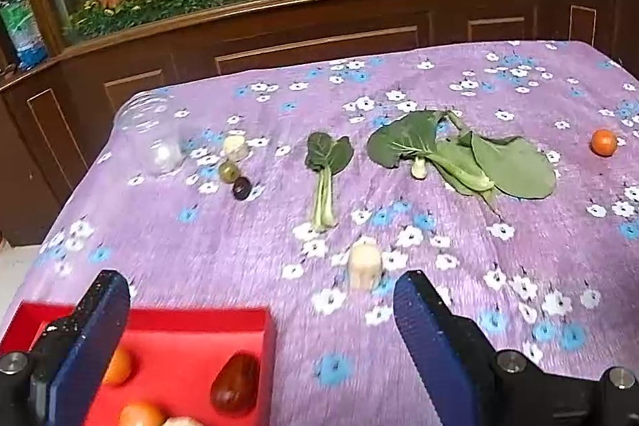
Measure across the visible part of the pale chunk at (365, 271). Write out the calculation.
Physical span ≈ 4.2 cm
Edges: (365, 238), (365, 291)
Apparent span = 291 − 238 = 53 px
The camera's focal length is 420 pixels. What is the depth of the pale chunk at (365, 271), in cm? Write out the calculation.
Depth = focal length × physical span / apparent span = 420 × 4.2 / 53 = 33.3 cm
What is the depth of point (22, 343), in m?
0.31
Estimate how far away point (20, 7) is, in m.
1.20
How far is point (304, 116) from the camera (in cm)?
56.1
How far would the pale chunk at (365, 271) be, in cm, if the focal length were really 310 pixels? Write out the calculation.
Depth = focal length × physical span / apparent span = 310 × 4.2 / 53 = 24.6 cm
